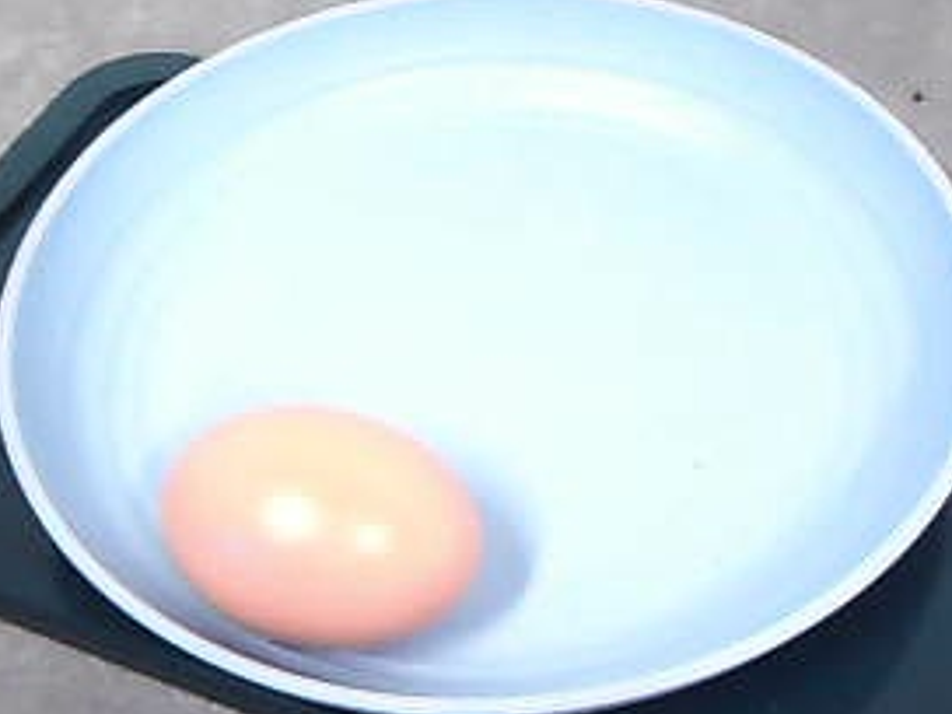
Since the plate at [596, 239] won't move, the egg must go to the right in the image to meet it.
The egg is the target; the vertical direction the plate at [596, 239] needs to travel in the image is down.
